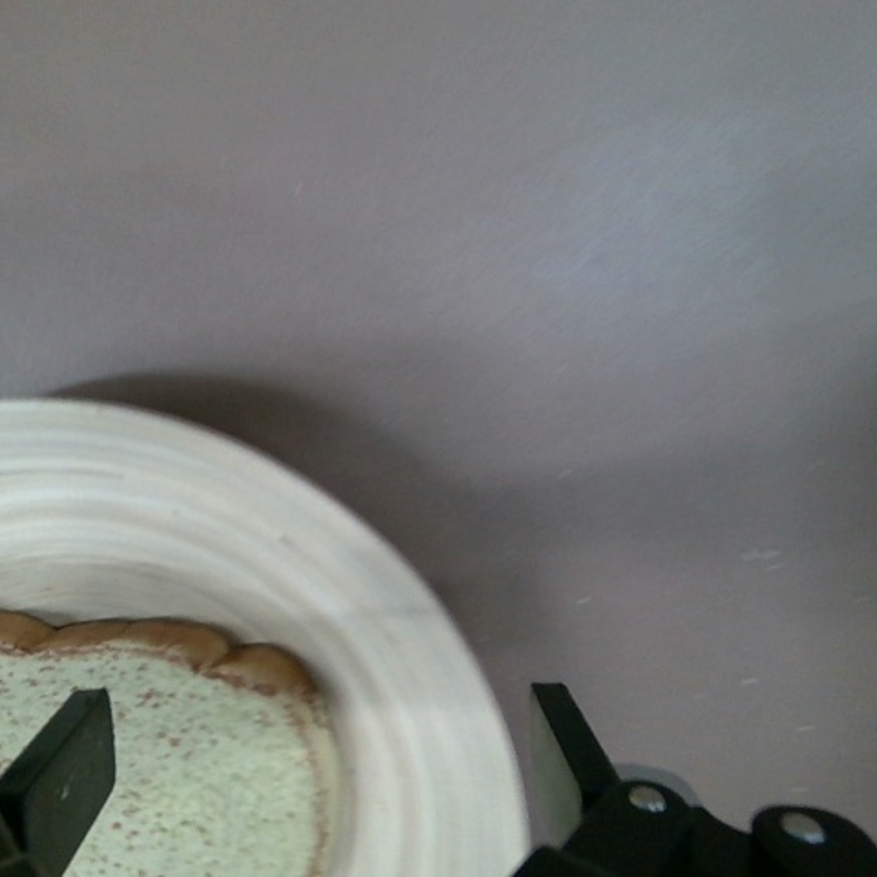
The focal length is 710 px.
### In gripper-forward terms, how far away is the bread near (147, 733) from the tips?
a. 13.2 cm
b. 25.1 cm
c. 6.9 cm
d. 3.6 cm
c.

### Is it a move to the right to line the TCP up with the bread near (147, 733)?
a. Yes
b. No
b.

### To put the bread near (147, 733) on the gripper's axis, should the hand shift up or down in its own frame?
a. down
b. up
a.

